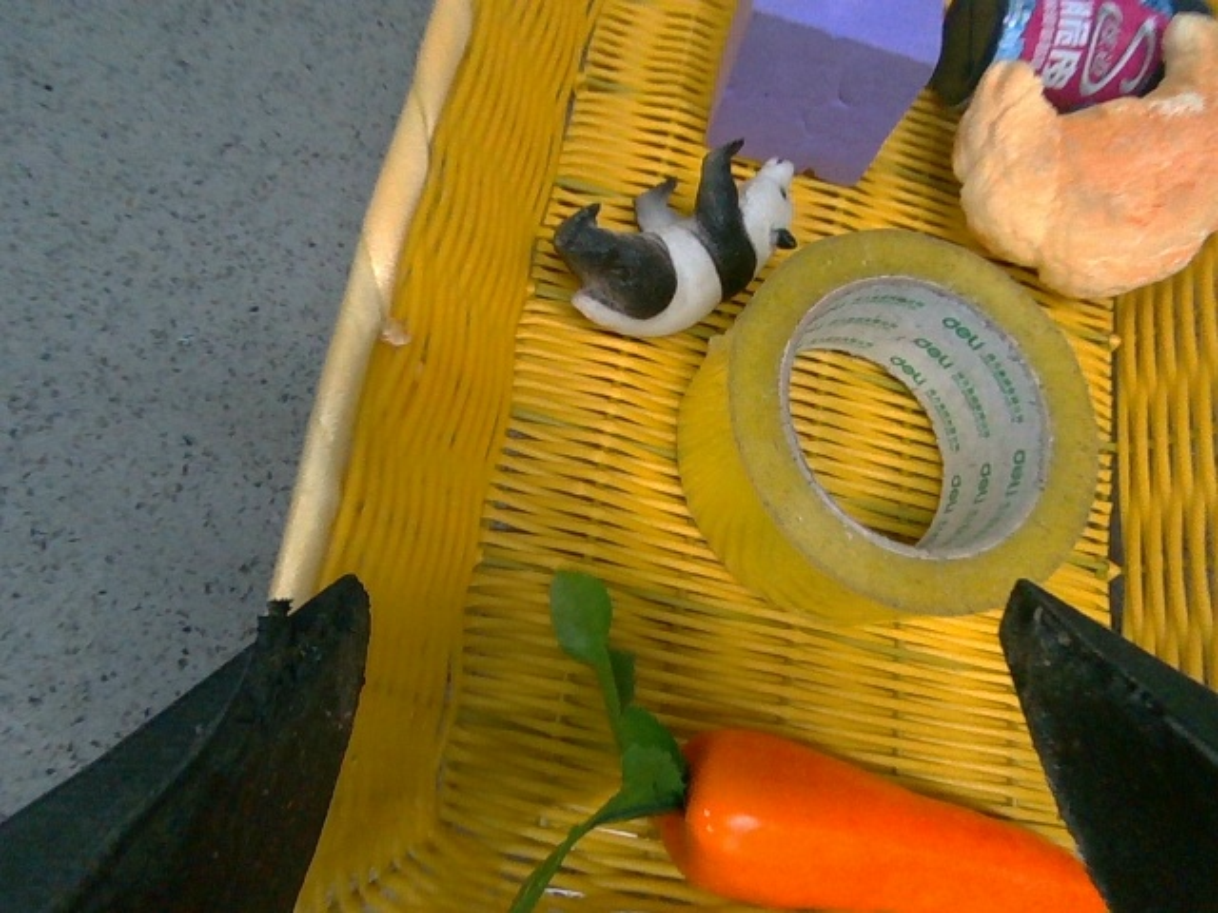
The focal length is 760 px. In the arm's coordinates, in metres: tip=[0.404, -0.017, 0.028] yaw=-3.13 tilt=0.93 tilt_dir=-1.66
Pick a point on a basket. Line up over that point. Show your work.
Basket: at (491, 436)
Spot straight below the gripper: (576, 698)
Offset right in the image ~ -0.029 m
Offset up in the image ~ 0.072 m
Image right, in the arm's axes = (cos(yaw), sin(yaw)) = (cos(-3.13), sin(-3.13)) = (-1.000, -0.012)
Image up, in the arm's axes = (-sin(yaw), cos(yaw)) = (0.012, -1.000)
Move = offset right * image right + offset up * image up = -0.029 * (-1.000, -0.012) + 0.072 * (0.012, -1.000) = (0.030, -0.072) m
Goal = tip + move = (0.404, -0.017) + (0.030, -0.072) = (0.434, -0.089) m
Distance to move = sqrt(0.030**2 + (-0.072)**2) = 0.078 m
Lined up before the move (within 0.02 m)? 0.078 >= 0.02, so no
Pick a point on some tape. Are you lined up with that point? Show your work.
Tape: at (906, 303)
Spot straight below the gripper: (576, 698)
Offset right in the image ~ 0.087 m
Offset up in the image ~ 0.109 m
Image right, in the arm's axes = (cos(yaw), sin(yaw)) = (cos(-3.13), sin(-3.13)) = (-1.000, -0.012)
Image up, in the arm's axes = (-sin(yaw), cos(yaw)) = (0.012, -1.000)
Move = offset right * image right + offset up * image up = 0.087 * (-1.000, -0.012) + 0.109 * (0.012, -1.000) = (-0.086, -0.110) m
Goal = tip + move = (0.404, -0.017) + (-0.086, -0.110) = (0.318, -0.127) m
Distance to move = sqrt((-0.086)**2 + (-0.110)**2) = 0.140 m
Lined up (within 0.02 m)? 0.140 >= 0.02, so no
